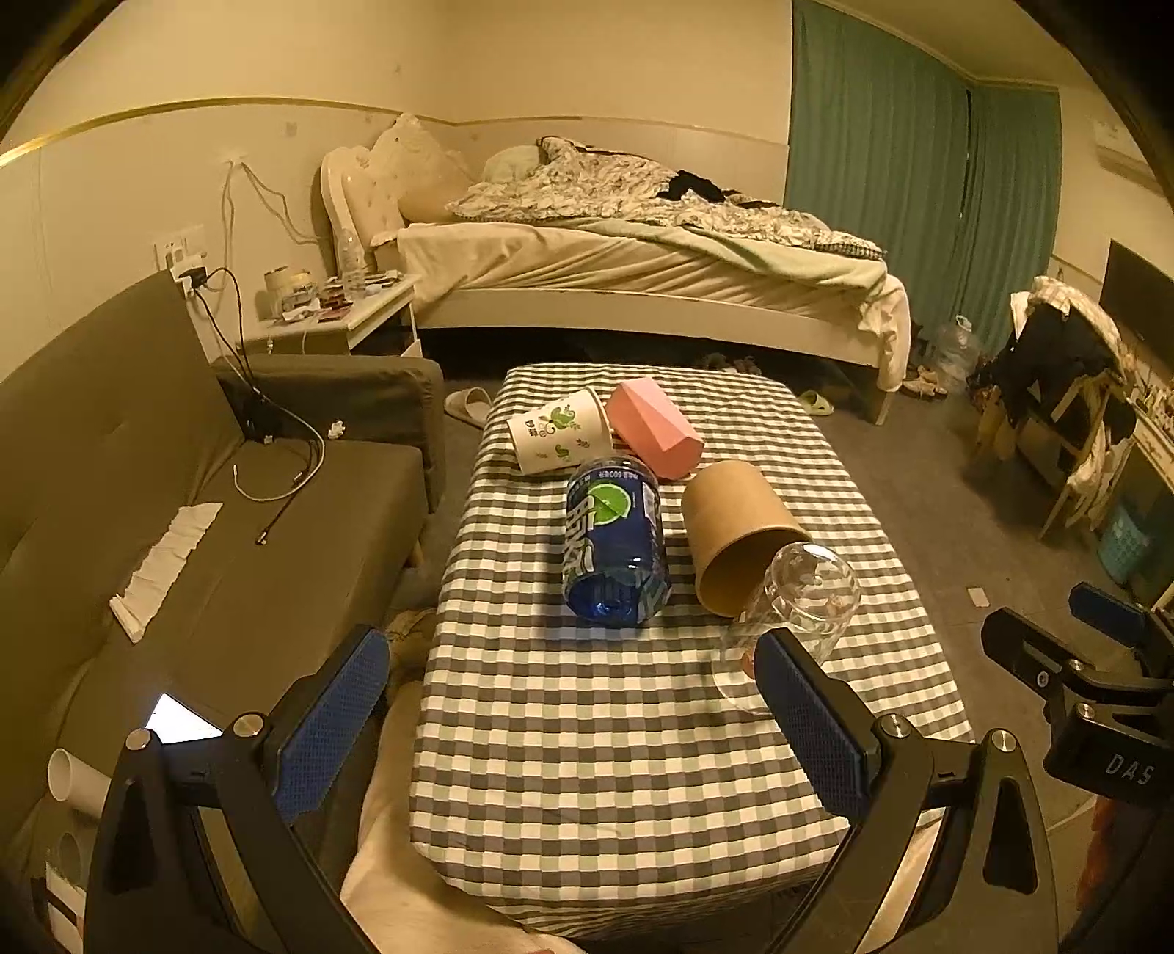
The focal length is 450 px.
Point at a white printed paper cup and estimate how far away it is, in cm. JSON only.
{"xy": [557, 439], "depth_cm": 37.5}
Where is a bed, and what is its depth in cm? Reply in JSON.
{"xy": [630, 265], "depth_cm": 126.0}
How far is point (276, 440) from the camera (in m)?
0.797
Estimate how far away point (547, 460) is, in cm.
38.1
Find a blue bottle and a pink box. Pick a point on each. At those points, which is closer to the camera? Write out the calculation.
Blue bottle: pixel (613, 539), depth: about 26.7 cm
Pink box: pixel (652, 425), depth: about 39.1 cm
Depths: 26.7 < 39.1
Closer: blue bottle
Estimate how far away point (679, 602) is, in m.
0.307
